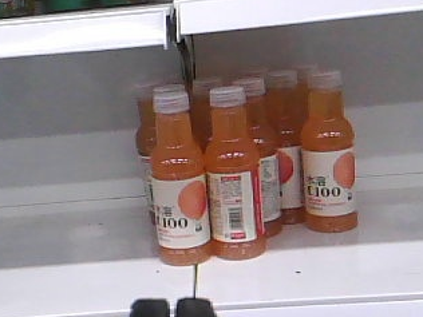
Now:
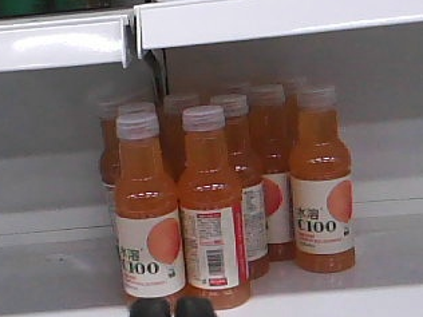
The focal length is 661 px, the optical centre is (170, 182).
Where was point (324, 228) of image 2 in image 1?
[330, 193]
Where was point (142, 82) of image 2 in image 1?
[173, 68]
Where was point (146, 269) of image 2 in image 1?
[177, 224]
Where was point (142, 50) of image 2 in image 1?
[180, 36]
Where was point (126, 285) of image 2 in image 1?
[160, 238]
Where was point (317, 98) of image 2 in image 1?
[326, 80]
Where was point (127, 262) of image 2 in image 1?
[161, 218]
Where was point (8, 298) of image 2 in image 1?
[58, 252]
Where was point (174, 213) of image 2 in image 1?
[201, 176]
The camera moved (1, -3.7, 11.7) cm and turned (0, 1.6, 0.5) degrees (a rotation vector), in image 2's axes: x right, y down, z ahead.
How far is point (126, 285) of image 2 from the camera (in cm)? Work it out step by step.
Same point in image 1: (160, 238)
Lens distortion: small
Corrected for the turn = (160, 238) rotated by (0, -1.6, -0.5) degrees = (142, 238)
Shift in y = 238 - 285 = -47 px
Pixels from centre = 238 - 182 = 56 px
Depth = (focal length · move down - pixels from centre · move ahead) / shift = (661 · (-3.7) - 56 · 11.7) / (-47) = (-2445.7 - 655.2) / (-47) = -3100.9 / (-47) = 66.0 cm
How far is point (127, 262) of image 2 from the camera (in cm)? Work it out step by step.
Same point in image 1: (161, 218)
Lens distortion: small
Corrected for the turn = (161, 218) rotated by (0, -1.6, -0.5) degrees = (143, 218)
Shift in y = 218 - 262 = -44 px
Pixels from centre = 218 - 182 = 36 px
Depth = (focal length · move down - pixels from centre · move ahead) / shift = (661 · (-3.7) - 36 · 11.7) / (-44) = (-2445.7 - 421.2) / (-44) = -2866.9 / (-44) = 65.2 cm
